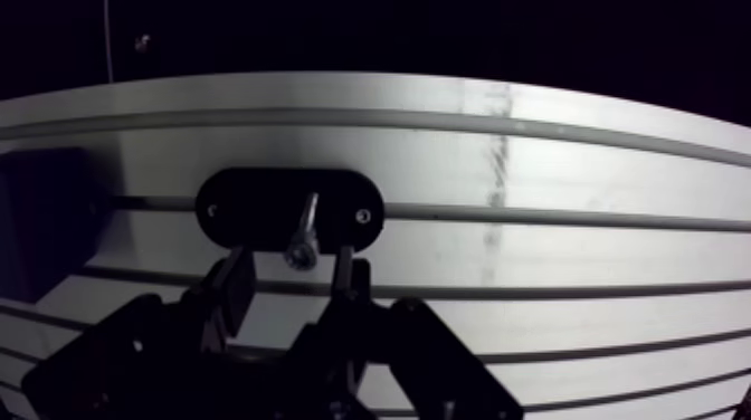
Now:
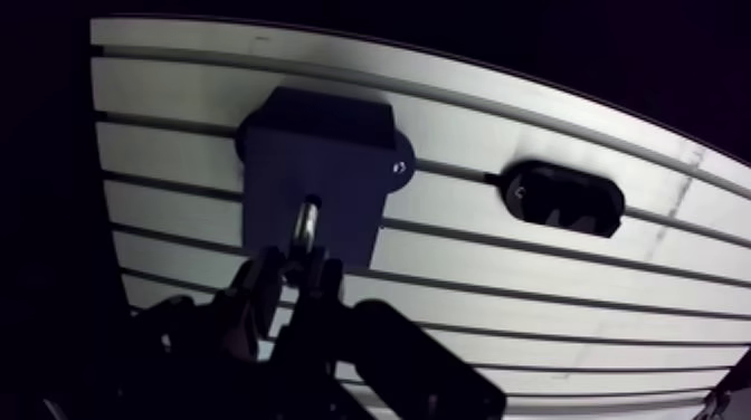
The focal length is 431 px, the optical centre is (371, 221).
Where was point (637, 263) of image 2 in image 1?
[478, 288]
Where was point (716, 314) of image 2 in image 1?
[675, 341]
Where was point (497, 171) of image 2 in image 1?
[196, 192]
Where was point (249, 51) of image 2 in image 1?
out of view
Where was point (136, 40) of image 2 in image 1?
out of view
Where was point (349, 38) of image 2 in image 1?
[48, 93]
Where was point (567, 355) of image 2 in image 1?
out of view
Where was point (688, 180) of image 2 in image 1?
[502, 141]
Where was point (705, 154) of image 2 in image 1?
[514, 94]
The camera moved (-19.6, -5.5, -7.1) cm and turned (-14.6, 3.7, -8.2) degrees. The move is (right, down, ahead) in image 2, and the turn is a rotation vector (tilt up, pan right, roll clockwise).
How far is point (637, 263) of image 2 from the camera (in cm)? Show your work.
Match in image 1: (478, 288)
Lens distortion: too large to triangulate
Depth by eye ~ 33.6 cm
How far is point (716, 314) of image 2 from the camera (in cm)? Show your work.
Match in image 1: (675, 341)
Lens distortion: too large to triangulate
Depth by eye ~ 38.0 cm
